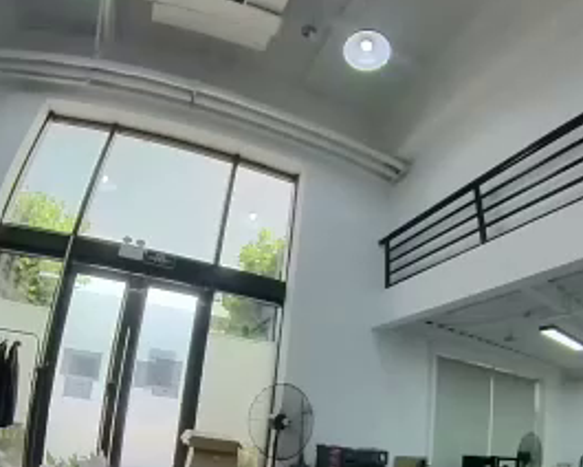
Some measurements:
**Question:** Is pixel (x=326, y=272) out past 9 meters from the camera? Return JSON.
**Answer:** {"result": false}

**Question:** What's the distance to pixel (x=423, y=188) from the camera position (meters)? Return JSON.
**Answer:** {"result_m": 4.555}

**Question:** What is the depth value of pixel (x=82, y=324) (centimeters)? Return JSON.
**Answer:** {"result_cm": 309.7}

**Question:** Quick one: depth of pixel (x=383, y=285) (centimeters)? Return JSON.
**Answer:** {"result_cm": 452.7}

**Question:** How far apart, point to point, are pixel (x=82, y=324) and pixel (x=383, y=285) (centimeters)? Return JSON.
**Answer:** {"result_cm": 378.7}

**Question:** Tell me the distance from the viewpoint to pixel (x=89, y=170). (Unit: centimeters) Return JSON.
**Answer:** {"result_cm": 396.7}

